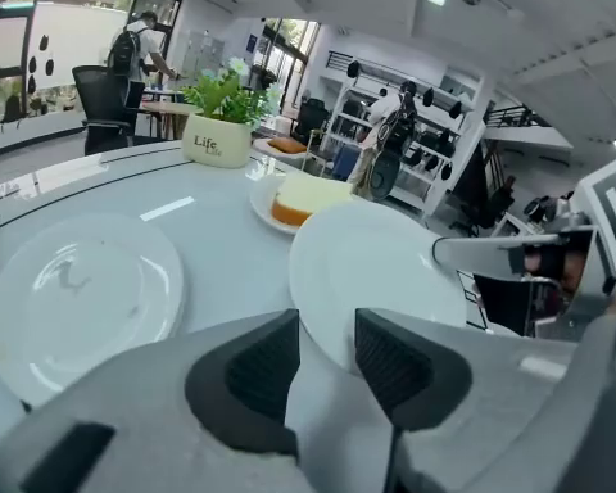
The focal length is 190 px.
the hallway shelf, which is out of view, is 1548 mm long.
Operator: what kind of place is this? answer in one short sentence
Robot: it's a bright indoor workspace with a white table in front.
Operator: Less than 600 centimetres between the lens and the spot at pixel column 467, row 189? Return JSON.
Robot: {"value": true}
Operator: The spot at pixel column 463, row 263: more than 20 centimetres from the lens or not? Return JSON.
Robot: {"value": false}
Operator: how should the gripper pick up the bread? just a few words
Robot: gently, so it doesn't get squashed
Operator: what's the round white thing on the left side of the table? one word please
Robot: plate
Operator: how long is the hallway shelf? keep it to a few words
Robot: 1548 mm long
